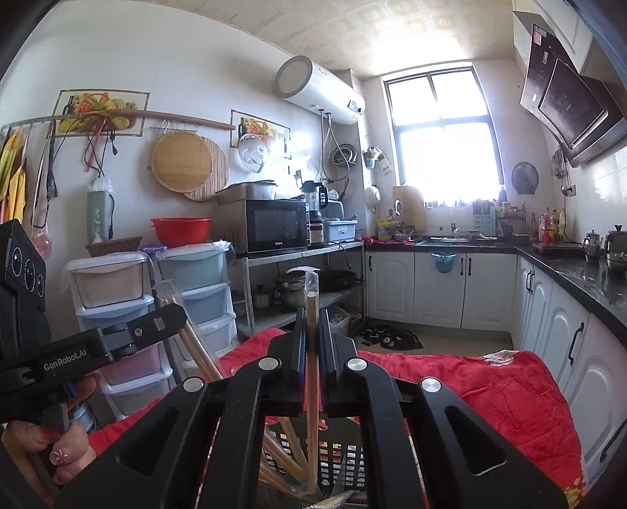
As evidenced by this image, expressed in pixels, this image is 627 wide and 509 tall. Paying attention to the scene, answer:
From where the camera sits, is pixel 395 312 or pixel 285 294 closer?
pixel 285 294

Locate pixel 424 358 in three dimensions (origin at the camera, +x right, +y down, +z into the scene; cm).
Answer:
(27.6, 24.5, 50.2)

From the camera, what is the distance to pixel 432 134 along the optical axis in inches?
80.16

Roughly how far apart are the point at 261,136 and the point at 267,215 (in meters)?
0.795

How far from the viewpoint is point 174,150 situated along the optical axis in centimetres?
105.7

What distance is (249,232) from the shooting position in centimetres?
110.2

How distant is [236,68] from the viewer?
4.349 feet

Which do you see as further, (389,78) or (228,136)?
(389,78)

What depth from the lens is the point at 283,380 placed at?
2.92 inches

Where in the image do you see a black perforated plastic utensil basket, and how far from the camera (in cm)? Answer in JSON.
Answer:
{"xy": [345, 458], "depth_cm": 18.8}

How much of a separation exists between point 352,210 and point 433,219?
0.800 metres

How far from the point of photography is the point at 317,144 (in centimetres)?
205.6

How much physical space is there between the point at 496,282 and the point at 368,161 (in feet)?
5.325

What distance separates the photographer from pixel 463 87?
1690 mm

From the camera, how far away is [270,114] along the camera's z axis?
5.325 feet

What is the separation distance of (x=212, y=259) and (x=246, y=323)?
1.378ft

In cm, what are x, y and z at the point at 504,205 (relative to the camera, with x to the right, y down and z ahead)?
(169.1, -45.6, 157.2)

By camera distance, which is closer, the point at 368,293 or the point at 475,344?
the point at 475,344
